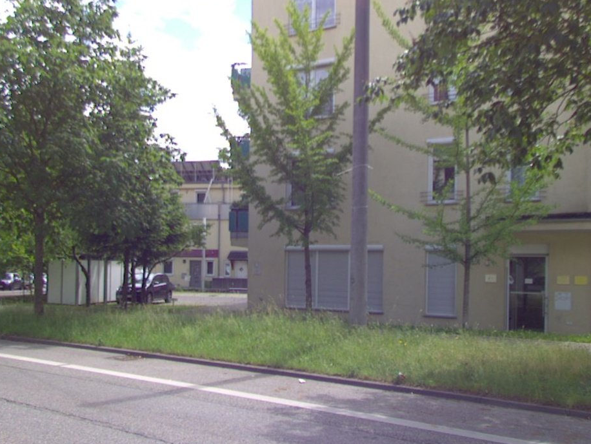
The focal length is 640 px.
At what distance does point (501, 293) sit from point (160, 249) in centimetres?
1144

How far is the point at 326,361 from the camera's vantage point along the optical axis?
32.0ft

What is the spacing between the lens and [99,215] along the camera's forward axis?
1769 cm

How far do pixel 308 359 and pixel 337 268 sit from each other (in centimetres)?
1106

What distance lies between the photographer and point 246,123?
1825 cm

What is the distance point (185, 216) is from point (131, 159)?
10285 mm

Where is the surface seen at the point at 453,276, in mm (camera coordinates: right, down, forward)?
(4620, 1549, 19065)

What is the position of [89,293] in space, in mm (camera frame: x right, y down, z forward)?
(-7983, 2680, 24422)

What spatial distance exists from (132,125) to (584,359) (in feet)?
34.8

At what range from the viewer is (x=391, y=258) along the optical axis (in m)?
19.9

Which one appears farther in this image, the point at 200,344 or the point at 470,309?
the point at 470,309

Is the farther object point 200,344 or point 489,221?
point 489,221

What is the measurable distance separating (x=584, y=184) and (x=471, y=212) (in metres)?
4.21

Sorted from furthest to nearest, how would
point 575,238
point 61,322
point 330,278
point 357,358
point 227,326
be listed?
1. point 330,278
2. point 575,238
3. point 61,322
4. point 227,326
5. point 357,358

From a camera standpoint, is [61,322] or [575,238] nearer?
[61,322]

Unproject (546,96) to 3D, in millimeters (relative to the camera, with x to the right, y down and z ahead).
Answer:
(3405, -1642, 9063)

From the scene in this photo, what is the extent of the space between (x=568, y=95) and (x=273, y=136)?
9.91 metres

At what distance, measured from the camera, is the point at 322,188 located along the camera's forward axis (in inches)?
673

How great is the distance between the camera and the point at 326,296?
826 inches

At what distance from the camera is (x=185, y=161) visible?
16341 millimetres

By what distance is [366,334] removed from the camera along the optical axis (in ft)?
36.7

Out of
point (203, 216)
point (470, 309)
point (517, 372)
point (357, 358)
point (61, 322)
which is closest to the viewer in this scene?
point (517, 372)

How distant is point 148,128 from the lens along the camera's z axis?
49.1 ft
